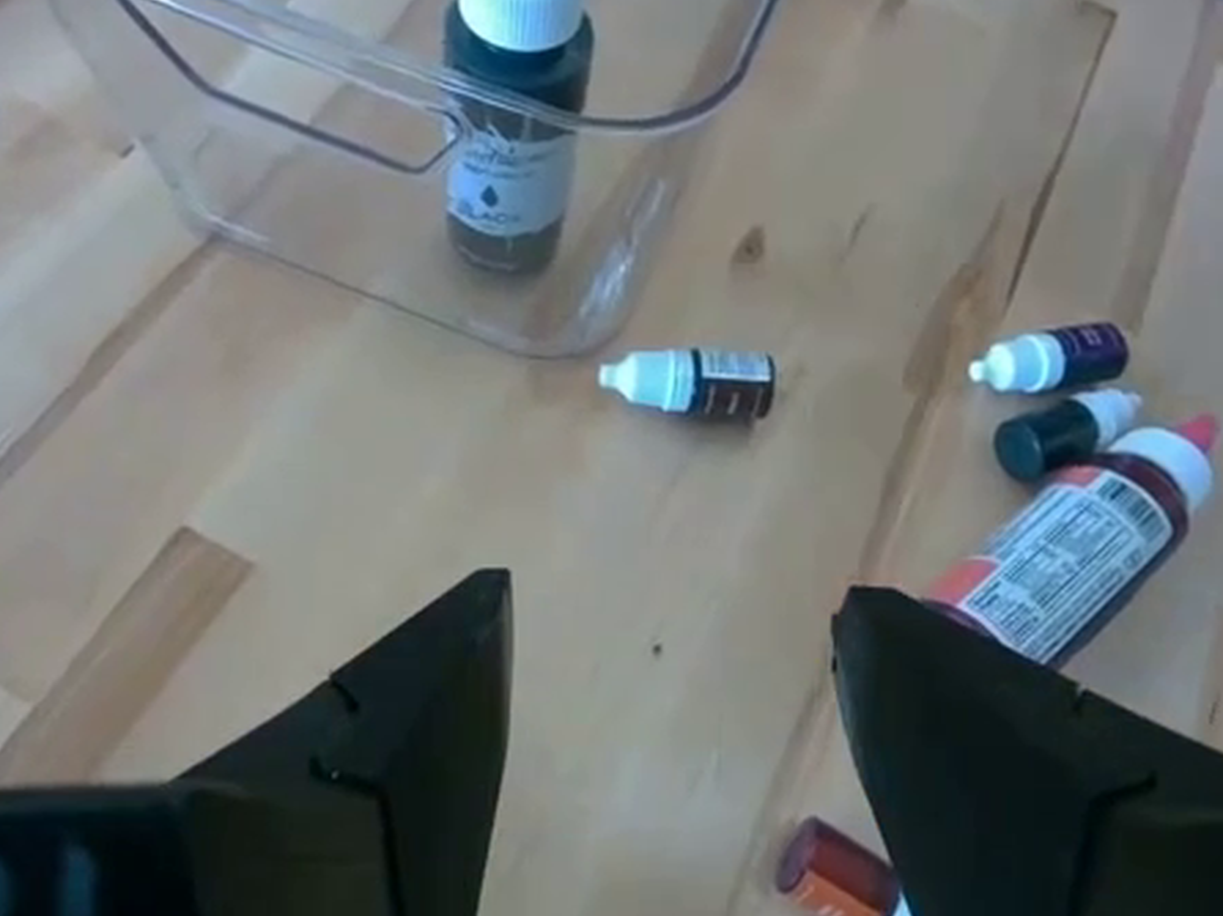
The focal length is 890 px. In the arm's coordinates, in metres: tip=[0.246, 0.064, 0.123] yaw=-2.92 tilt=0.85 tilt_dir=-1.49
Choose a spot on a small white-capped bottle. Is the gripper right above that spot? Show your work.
Small white-capped bottle: pixel (695, 382)
Where the gripper would land: (569, 774)
Gap right in the image ≈ 0.031 m
Gap up in the image ≈ 0.101 m
Image right, in the arm's axes = (cos(yaw), sin(yaw)) = (cos(-2.92), sin(-2.92)) = (-0.976, -0.220)
Image up, in the arm's axes = (-sin(yaw), cos(yaw)) = (0.220, -0.976)
Move = gap right × image right + gap up × image up = 0.031 × (-0.976, -0.220) + 0.101 × (0.220, -0.976) = (-0.008, -0.105) m
Goal = tip + move = (0.246, 0.064) + (-0.008, -0.105) = (0.238, -0.041) m
Length of the move = √((-0.008)² + (-0.105)²) = 0.105 m
Lined up (within 0.02 m)? 0.105 ≥ 0.02, so no
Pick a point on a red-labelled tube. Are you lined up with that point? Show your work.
Red-labelled tube: pixel (1079, 549)
Where the gripper would land: (569, 774)
Gap right in the image ≈ 0.124 m
Gap up in the image ≈ 0.049 m
Image right, in the arm's axes = (cos(yaw), sin(yaw)) = (cos(-2.92), sin(-2.92)) = (-0.976, -0.220)
Image up, in the arm's axes = (-sin(yaw), cos(yaw)) = (0.220, -0.976)
Move = gap right × image right + gap up × image up = 0.124 × (-0.976, -0.220) + 0.049 × (0.220, -0.976) = (-0.110, -0.075) m
Goal = tip + move = (0.246, 0.064) + (-0.110, -0.075) = (0.136, -0.011) m
Length of the move = √((-0.110)² + (-0.075)²) = 0.133 m
Lined up (within 0.02 m)? 0.133 ≥ 0.02, so no
